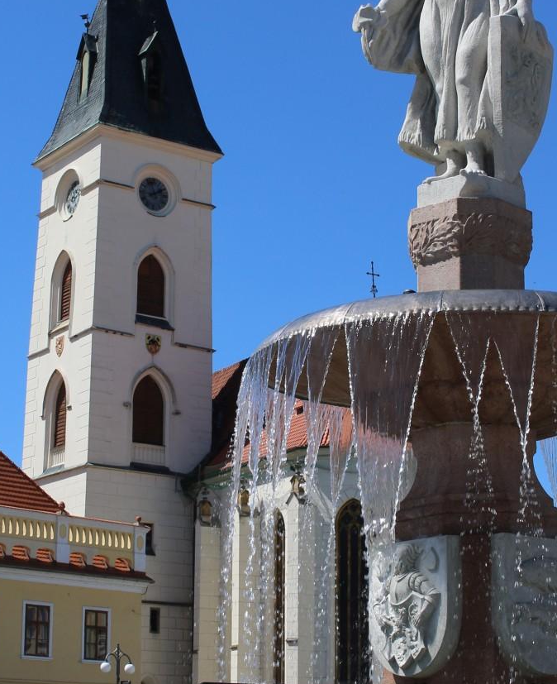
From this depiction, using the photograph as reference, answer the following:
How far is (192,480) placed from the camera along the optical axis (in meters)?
51.3

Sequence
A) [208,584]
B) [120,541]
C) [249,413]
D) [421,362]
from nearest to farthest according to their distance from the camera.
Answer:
1. [421,362]
2. [249,413]
3. [120,541]
4. [208,584]

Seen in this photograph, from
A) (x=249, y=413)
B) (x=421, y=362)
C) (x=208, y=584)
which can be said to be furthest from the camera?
(x=208, y=584)

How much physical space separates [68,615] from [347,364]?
31675mm

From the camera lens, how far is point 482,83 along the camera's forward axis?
384 inches

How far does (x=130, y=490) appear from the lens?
50.3 metres

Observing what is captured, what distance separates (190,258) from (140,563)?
15852 millimetres

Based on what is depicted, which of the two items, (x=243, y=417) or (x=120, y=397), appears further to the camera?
(x=120, y=397)

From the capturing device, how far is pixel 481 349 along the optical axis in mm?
8408

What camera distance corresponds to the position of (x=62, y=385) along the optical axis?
53497 mm

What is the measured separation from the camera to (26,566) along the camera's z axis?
3856 cm

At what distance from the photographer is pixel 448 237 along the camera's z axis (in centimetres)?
949

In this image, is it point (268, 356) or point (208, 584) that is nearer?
point (268, 356)

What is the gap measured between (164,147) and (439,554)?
47462mm

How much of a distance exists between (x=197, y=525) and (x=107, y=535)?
9.30 meters

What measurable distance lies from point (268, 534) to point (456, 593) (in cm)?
596

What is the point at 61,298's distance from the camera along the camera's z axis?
181 ft

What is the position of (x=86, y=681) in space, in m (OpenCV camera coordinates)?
(-5.03, 8.89, 39.14)

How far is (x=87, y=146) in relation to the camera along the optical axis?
54.6 meters

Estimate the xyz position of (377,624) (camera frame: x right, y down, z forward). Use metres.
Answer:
(0.59, 1.68, 8.91)

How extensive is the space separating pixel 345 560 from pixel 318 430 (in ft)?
118

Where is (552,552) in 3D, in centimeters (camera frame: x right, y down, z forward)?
(159, 122, 866)
